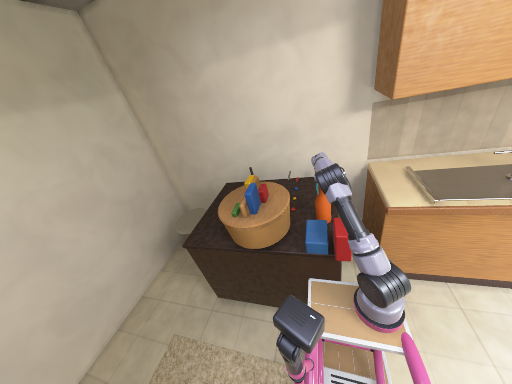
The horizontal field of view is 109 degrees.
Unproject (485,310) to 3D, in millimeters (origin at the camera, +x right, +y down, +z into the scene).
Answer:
(1808, 933, 1455)

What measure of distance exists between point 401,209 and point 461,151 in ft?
3.392

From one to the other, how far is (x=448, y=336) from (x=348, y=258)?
3.805 feet

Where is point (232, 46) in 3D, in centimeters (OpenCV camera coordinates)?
(-20.9, -129.5, 164.4)

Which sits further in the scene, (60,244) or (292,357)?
(60,244)

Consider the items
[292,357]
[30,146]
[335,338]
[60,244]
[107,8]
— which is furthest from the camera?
[107,8]

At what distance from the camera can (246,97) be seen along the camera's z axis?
1.859 meters

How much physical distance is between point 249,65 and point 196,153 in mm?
1206

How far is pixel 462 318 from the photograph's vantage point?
4.749ft

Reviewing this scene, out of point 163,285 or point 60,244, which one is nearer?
point 60,244

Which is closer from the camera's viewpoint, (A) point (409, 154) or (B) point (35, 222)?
(B) point (35, 222)

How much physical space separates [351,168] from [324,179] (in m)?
1.480

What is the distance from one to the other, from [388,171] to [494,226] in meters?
0.735

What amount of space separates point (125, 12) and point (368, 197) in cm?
293.9

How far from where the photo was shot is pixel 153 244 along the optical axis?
2.486m

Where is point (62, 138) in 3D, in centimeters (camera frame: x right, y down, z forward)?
(-173.6, -48.0, 165.7)

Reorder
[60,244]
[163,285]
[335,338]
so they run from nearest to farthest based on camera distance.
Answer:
[335,338]
[60,244]
[163,285]

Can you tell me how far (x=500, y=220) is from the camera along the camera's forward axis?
1.238 metres

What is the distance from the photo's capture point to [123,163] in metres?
2.158

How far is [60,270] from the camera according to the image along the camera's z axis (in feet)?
5.263

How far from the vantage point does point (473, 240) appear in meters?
1.369

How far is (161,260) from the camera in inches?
102.19

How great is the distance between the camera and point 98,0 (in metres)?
1.703
